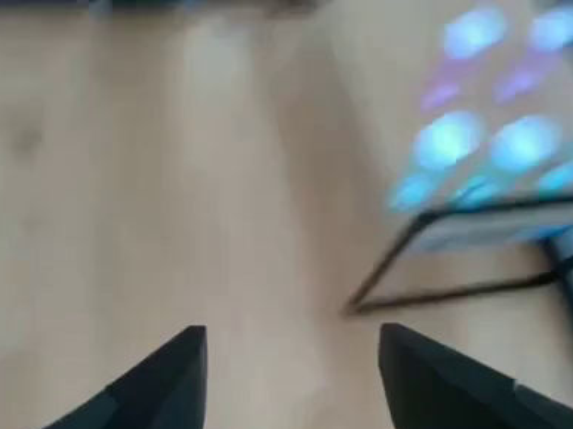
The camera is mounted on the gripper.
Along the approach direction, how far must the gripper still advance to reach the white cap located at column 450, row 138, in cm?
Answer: 18.2 cm
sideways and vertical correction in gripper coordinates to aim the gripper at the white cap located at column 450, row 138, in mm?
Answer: 100 mm right; 26 mm up
